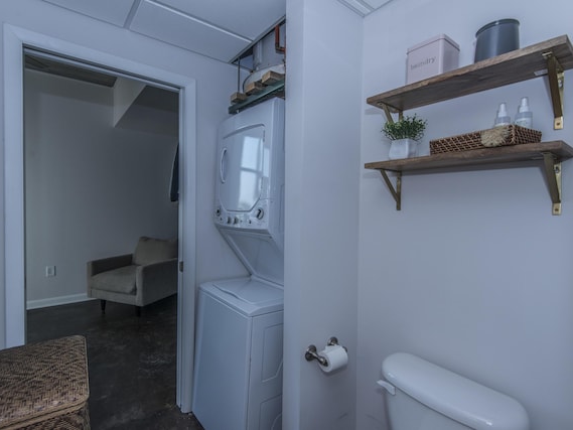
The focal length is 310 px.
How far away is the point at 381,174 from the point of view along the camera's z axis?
1357 millimetres

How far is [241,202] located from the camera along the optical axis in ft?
5.33

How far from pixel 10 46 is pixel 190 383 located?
1.93 meters

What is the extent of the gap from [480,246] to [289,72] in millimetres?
984

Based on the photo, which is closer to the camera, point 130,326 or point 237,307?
point 237,307

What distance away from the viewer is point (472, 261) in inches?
43.0

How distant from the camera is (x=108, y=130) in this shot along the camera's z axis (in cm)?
404

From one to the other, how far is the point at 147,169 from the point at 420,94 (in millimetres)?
4123

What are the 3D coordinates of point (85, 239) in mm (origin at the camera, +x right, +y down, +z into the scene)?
(-2576, 309, 3929)

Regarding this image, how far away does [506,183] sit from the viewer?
1017mm

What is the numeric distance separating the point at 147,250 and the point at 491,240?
12.6 feet

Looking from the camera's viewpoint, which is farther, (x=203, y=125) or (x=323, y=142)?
(x=203, y=125)

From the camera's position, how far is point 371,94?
140 centimetres

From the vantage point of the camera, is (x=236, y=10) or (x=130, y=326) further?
(x=130, y=326)

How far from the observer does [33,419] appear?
731 millimetres

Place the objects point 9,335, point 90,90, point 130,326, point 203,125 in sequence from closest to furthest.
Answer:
point 9,335 < point 203,125 < point 130,326 < point 90,90

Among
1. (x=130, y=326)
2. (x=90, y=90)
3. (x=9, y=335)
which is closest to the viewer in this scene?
(x=9, y=335)

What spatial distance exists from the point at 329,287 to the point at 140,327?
8.80 ft

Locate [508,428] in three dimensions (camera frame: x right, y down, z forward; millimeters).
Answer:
(604, 582, 846)

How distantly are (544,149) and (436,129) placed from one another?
445mm

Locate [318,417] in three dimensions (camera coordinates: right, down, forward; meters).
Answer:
(0.14, 0.85, 1.30)

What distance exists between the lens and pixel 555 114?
91cm

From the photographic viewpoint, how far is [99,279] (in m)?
3.45
